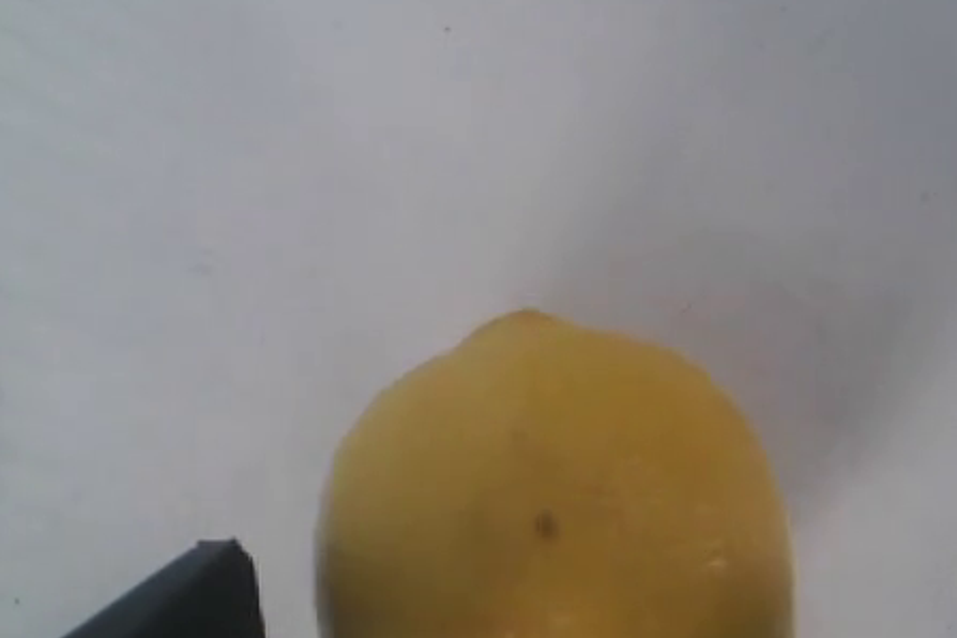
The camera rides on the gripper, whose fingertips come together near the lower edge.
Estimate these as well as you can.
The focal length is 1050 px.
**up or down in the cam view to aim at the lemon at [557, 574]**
Up

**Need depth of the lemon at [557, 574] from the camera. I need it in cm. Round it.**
10 cm

